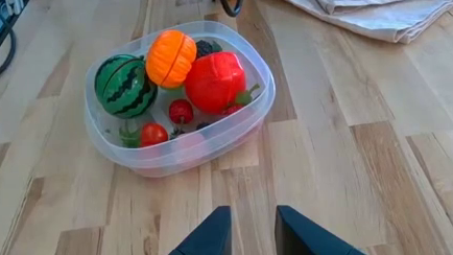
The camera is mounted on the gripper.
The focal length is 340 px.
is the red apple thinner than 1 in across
No
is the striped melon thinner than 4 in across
Yes
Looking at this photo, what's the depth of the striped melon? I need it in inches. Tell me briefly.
The scene depth at the striped melon is 11.8 in.
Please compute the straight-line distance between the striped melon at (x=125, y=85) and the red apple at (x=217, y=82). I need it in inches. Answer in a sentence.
The real-world distance between the striped melon and the red apple is approximately 3.2 in.
